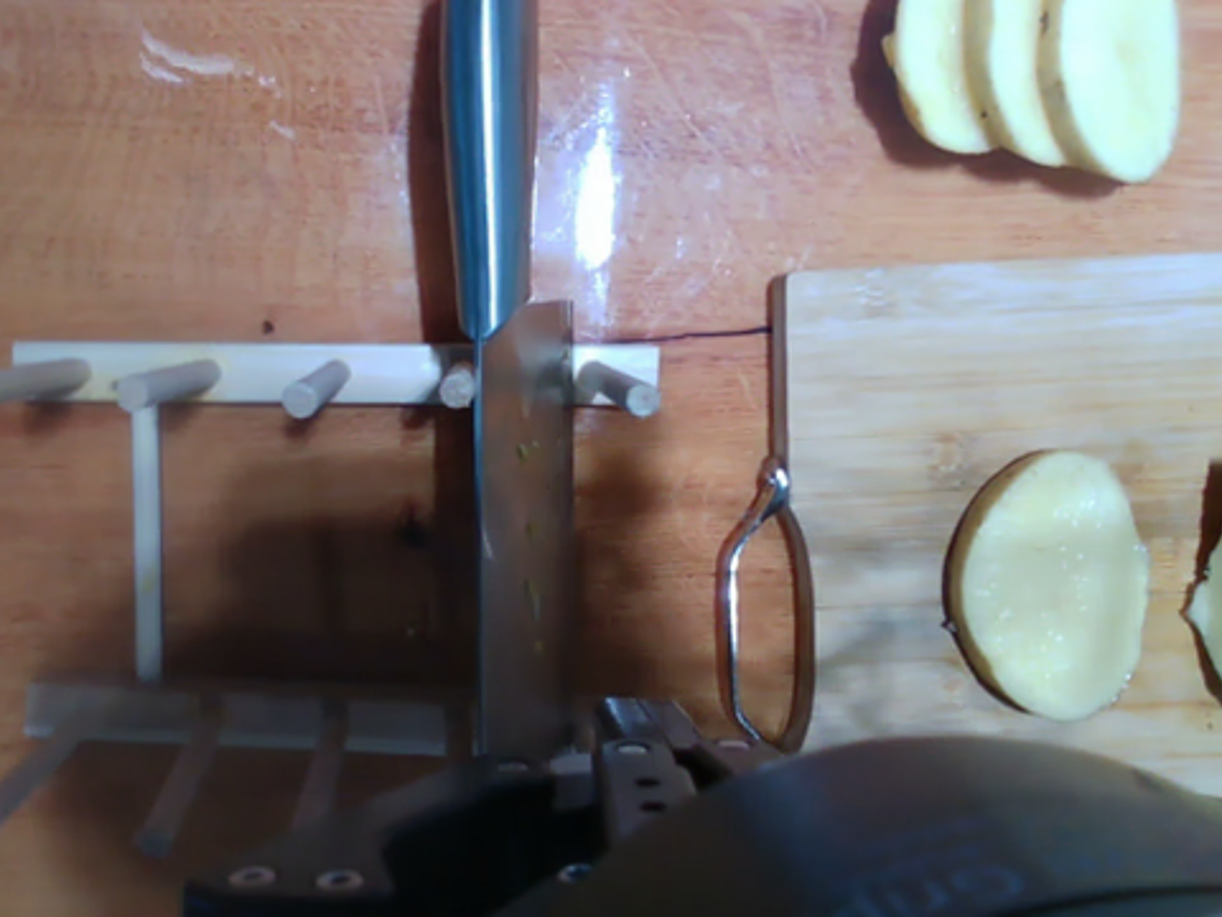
Input: Compute the depth of the slice in camera coordinates.
a. 373 millimeters
b. 177 millimeters
Output: a. 373 millimeters
Input: Compute the depth of the knife in camera coordinates.
a. 1416 millimeters
b. 682 millimeters
c. 328 millimeters
Output: c. 328 millimeters
Input: I need the width of the slice.
a. 32 millimeters
b. 126 millimeters
c. 63 millimeters
Output: c. 63 millimeters
